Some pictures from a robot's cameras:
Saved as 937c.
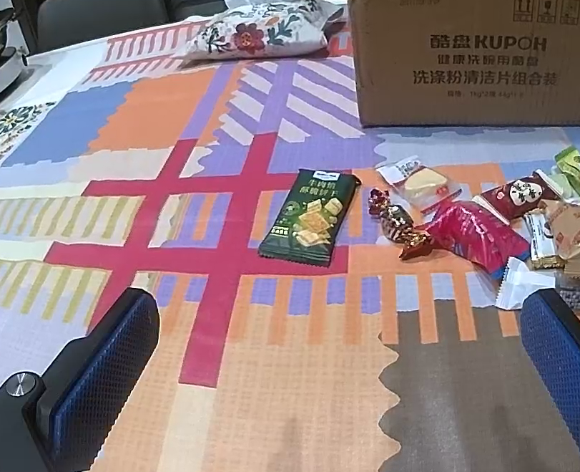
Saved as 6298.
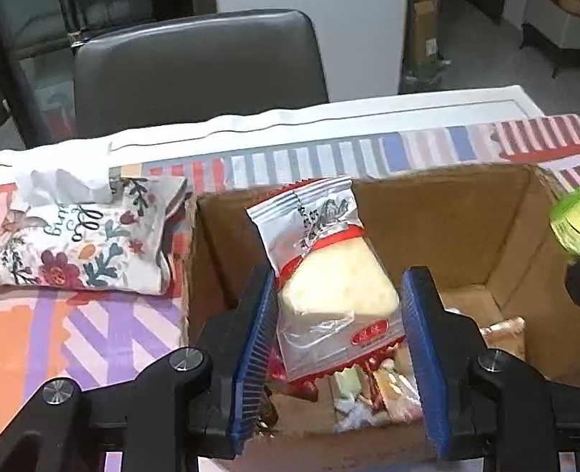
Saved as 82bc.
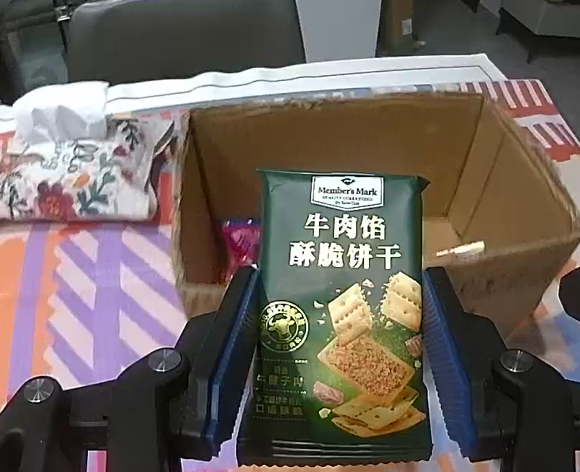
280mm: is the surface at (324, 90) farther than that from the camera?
yes
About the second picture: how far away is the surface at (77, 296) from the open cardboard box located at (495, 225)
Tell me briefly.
Best guess: 380mm.
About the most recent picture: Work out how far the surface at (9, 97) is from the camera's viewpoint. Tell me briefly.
Roughly 1393mm.
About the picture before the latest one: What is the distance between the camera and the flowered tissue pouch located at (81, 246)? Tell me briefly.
About 368mm from the camera.
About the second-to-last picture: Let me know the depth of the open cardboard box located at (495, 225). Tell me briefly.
Approximately 305mm.
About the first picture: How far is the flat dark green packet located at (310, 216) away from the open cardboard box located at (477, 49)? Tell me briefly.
About 198mm apart.
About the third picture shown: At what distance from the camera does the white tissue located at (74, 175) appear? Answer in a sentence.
I'd estimate 391mm.
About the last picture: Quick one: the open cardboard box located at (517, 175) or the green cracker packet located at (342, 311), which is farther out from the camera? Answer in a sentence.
The open cardboard box is the more distant one.
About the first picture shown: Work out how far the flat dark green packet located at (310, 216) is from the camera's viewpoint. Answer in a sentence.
It's roughly 324mm from the lens.
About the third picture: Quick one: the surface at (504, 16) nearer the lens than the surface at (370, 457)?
no
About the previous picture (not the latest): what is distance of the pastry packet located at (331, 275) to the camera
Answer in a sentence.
I'd say 126mm.
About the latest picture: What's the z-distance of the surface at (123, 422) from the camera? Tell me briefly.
Roughly 67mm.
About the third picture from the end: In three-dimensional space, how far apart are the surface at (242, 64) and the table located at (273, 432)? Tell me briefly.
Best guess: 480mm.
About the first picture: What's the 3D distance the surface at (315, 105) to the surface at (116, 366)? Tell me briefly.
405mm or so.
